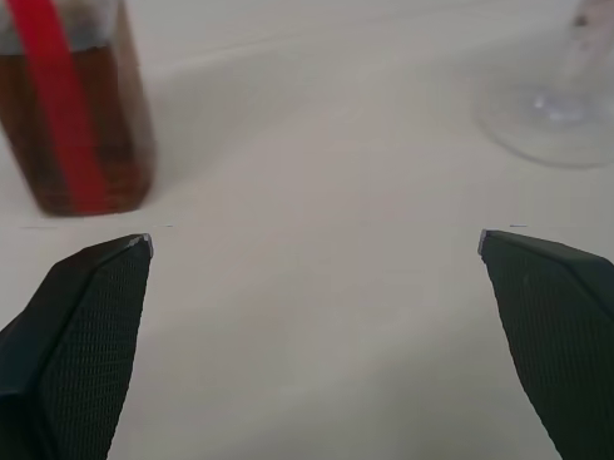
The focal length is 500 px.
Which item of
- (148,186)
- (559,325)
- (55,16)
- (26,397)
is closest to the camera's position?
(26,397)

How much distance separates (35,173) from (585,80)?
233 millimetres

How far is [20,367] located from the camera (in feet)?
0.19

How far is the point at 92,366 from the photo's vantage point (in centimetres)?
7.0

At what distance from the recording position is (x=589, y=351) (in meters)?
0.07

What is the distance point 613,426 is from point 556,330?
0.01 m

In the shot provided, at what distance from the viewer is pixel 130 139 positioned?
17.0cm

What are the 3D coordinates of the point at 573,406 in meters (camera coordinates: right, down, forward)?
(0.039, 0.026, 0.075)

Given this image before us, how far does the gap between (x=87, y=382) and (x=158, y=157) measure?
0.492 ft

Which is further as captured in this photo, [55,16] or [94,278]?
[55,16]

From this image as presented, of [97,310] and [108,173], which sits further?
[108,173]

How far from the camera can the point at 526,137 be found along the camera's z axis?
22.8 centimetres

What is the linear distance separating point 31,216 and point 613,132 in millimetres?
254

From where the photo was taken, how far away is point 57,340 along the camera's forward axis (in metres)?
0.06

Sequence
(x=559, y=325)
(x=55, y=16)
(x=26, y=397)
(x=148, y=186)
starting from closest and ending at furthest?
(x=26, y=397) < (x=559, y=325) < (x=55, y=16) < (x=148, y=186)

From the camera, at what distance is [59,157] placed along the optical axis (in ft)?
0.53

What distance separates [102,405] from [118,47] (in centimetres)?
12.2

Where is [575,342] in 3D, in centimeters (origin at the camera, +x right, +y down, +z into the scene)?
(3.9, 1.6, 7.5)

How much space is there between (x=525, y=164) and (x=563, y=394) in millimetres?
157

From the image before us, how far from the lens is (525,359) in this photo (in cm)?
8.8

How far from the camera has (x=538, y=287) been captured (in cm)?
8.4

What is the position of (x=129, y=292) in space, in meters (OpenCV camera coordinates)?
(-0.032, 0.011, 0.087)

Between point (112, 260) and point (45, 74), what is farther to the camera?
point (45, 74)
